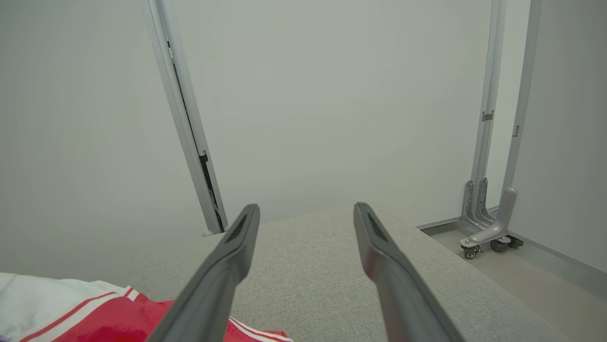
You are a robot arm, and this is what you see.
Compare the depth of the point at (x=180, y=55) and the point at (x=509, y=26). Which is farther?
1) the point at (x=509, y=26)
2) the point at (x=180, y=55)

1) the point at (x=509, y=26)

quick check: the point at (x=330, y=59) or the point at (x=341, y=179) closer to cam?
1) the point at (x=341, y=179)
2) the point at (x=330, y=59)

2) the point at (x=330, y=59)

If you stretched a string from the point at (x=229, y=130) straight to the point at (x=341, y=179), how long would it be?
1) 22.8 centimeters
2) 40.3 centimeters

2) 40.3 centimeters

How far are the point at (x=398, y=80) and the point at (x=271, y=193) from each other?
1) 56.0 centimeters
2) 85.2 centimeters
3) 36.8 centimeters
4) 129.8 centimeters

1) 56.0 centimeters

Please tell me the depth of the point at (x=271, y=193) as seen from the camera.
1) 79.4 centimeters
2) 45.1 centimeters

1) 79.4 centimeters

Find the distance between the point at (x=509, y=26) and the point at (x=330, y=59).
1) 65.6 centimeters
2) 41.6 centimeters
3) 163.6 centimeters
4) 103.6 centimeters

1) 65.6 centimeters

